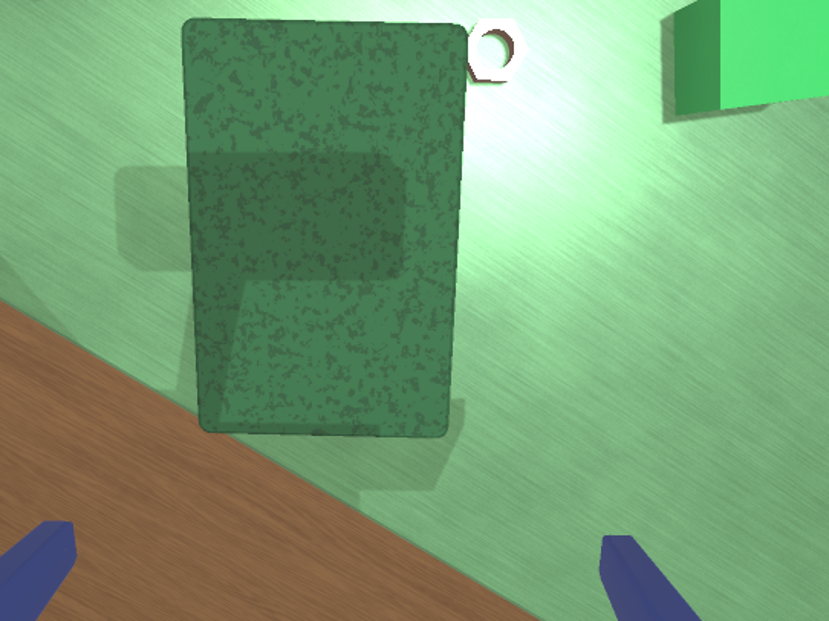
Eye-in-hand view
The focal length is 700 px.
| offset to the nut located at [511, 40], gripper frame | right 4cm, then up 10cm, then forward 10cm |
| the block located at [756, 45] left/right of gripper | right |
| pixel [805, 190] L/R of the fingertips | right |
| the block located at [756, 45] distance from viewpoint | 18cm |
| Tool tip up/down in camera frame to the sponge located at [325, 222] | up |
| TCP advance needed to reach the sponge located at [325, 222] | 7cm |
